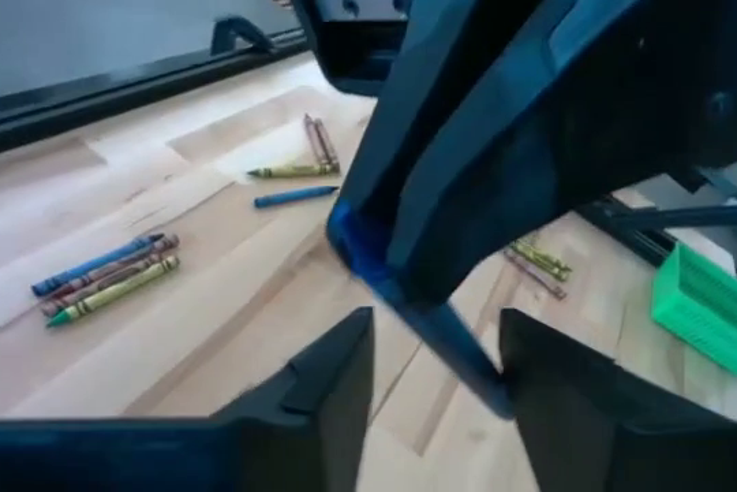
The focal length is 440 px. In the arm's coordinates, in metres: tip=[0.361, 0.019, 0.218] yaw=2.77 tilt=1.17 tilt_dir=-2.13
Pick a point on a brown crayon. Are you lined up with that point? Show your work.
Brown crayon: at (59, 302)
Spot straight below the gripper: (439, 327)
Offset right in the image ≈ -0.162 m
Offset up in the image ≈ 0.114 m
Image right, in the arm's axes = (cos(yaw), sin(yaw)) = (cos(2.77), sin(2.77)) = (-0.932, 0.363)
Image up, in the arm's axes = (-sin(yaw), cos(yaw)) = (-0.363, -0.932)
Move = offset right × image right + offset up × image up = -0.162 × (-0.932, 0.363) + 0.114 × (-0.363, -0.932) = (0.110, -0.165) m
Goal = tip + move = (0.361, 0.019) + (0.110, -0.165) = (0.471, -0.146) m
Distance to move = √(0.110² + (-0.165)²) = 0.198 m
Lined up (within 0.02 m)? 0.198 ≥ 0.02, so no
